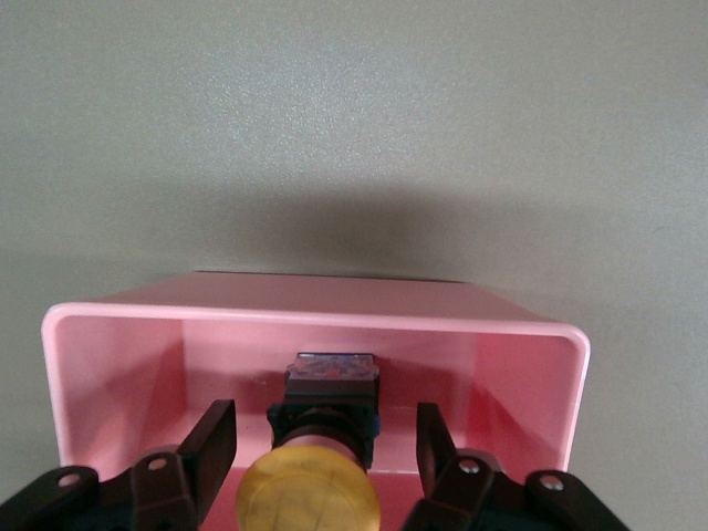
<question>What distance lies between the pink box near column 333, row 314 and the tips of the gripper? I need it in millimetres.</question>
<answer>Right now, the pink box near column 333, row 314 is 68 mm from the gripper tips.</answer>
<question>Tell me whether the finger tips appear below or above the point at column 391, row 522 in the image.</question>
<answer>In the image, the finger tips are above the point at column 391, row 522.</answer>
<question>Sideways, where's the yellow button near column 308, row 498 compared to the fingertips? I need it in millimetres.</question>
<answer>The side-to-side move that centers the gripper on the yellow button near column 308, row 498 is 2 mm left.</answer>
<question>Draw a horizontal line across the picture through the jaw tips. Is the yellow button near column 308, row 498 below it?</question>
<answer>Yes.</answer>
